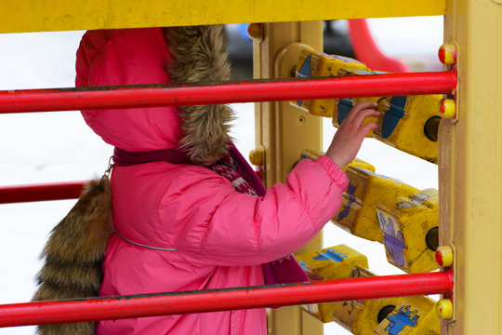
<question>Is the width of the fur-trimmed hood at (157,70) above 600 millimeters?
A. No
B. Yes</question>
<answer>A</answer>
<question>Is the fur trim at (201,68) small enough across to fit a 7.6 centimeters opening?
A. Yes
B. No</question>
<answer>B</answer>
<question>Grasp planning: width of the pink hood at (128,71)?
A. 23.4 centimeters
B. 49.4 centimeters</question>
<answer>A</answer>
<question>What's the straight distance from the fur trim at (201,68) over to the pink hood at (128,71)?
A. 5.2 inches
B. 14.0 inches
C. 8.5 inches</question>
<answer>A</answer>
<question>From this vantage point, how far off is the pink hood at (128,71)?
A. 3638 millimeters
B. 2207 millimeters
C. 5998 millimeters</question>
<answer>B</answer>
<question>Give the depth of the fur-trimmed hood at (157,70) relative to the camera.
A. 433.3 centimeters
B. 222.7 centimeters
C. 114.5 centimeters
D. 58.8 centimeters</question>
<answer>B</answer>
